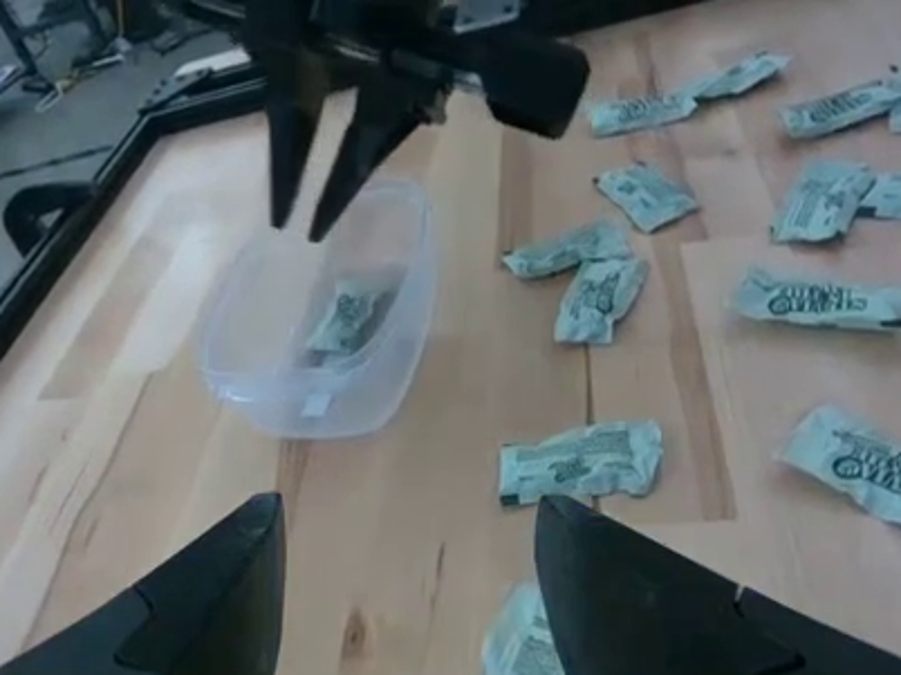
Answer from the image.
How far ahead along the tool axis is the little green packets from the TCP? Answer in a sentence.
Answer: The approach-axis offset between the TCP and the little green packets is 115 mm.
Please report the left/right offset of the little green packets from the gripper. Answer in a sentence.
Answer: To line the gripper up with the little green packets, it needs to move 158 mm right.
